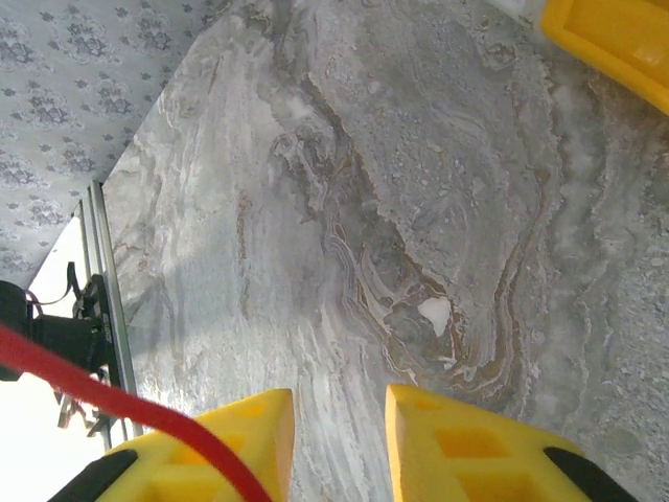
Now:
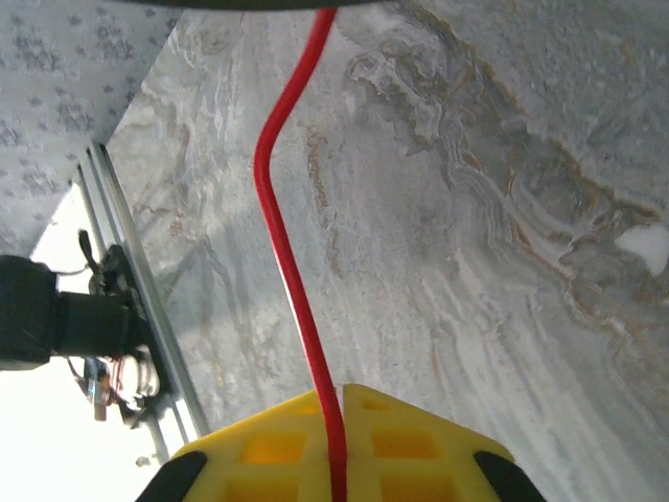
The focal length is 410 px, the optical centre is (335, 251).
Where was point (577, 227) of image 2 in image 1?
[397, 294]
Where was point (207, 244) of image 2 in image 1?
[162, 281]
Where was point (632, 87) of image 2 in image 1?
[443, 187]
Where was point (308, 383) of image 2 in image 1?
[215, 405]
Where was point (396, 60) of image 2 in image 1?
[304, 142]
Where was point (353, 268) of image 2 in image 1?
[256, 312]
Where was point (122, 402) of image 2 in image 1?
[83, 413]
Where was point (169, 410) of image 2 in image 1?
[119, 421]
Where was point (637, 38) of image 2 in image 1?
[449, 149]
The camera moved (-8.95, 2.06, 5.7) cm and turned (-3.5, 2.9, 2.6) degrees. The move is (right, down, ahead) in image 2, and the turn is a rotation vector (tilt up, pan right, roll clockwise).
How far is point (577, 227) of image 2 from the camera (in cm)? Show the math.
Same point in image 1: (397, 294)
Lens distortion: small
Without the rotation = (397, 294) rotated by (3.5, -2.9, -2.6) degrees = (377, 266)
Parallax in x = 377 - 577 = -200 px
Pixels from centre = 377 - 335 = 42 px
Depth = (focal length * move right - pixels from centre * move ahead) / parallax = (410 * (-8.95) - 42 * 5.7) / (-200) = (-3669.5 - 239.4) / (-200) = -3908.9 / (-200) = 19.5 cm
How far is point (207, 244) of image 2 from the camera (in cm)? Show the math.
Same point in image 1: (162, 281)
Lens distortion: small
Without the rotation = (162, 281) rotated by (3.5, -2.9, -2.6) degrees = (139, 265)
Parallax in x = 139 - 207 = -68 px
Pixels from centre = 139 - 335 = -196 px
Depth = (focal length * move right - pixels from centre * move ahead) / parallax = (410 * (-8.95) - (-196) * 5.7) / (-68) = (-3669.5 - (-1117.2)) / (-68) = -2552.3 / (-68) = 37.5 cm
